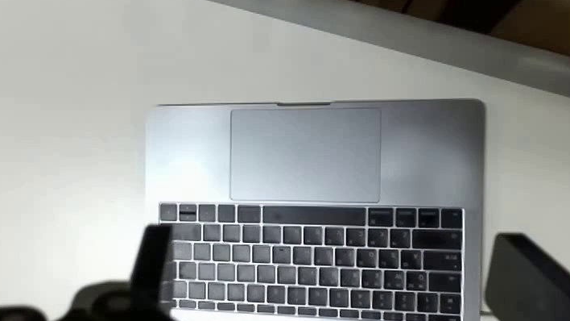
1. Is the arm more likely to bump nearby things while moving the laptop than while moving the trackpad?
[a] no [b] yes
b
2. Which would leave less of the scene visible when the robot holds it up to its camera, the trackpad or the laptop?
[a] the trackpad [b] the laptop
b
